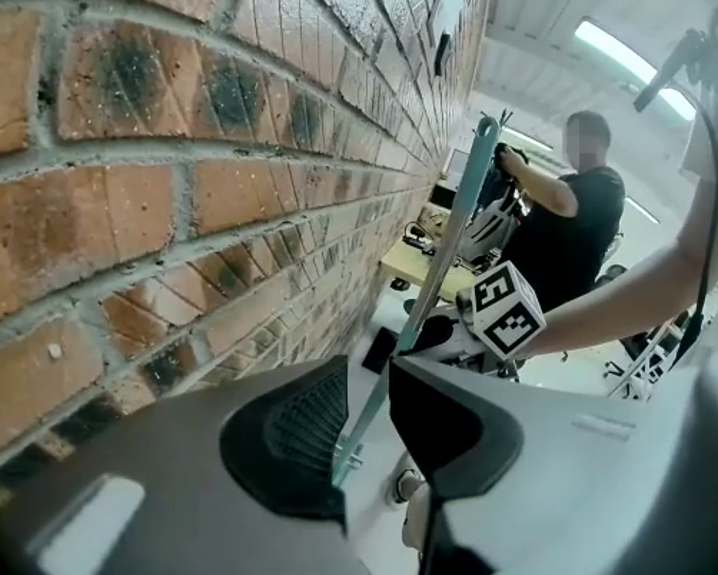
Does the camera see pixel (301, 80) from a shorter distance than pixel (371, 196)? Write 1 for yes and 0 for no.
1
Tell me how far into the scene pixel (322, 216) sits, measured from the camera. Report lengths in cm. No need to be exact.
26cm
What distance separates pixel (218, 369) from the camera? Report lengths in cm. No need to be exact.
19cm
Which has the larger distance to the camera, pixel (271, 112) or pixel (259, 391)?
pixel (271, 112)
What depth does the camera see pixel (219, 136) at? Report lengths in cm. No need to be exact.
9cm
